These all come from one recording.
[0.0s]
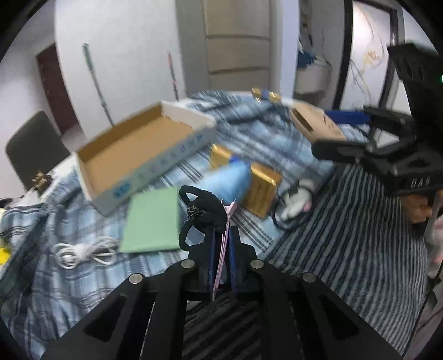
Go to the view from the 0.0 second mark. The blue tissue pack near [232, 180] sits 151 mm from the camera.
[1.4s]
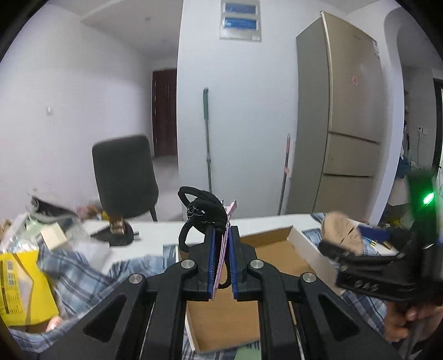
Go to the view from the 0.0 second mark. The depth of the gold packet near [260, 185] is 169 mm.
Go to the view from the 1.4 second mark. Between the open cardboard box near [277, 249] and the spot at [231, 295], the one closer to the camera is the spot at [231, 295].
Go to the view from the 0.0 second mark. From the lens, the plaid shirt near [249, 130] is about 325 mm away.
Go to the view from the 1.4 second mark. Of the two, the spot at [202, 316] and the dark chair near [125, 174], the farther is the dark chair near [125, 174].
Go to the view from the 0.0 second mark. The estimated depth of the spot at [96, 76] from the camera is 800 mm.
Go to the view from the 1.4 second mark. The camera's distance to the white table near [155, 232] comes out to 377 mm.
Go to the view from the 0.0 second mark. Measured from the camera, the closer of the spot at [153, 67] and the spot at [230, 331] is the spot at [230, 331].
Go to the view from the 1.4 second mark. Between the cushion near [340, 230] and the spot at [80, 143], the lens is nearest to the cushion near [340, 230].
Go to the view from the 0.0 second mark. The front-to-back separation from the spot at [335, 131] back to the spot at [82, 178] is 62 mm.
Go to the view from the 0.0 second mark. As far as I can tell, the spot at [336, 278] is 132 mm from the camera.
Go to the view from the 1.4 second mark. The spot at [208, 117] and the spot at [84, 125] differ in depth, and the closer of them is the spot at [208, 117].
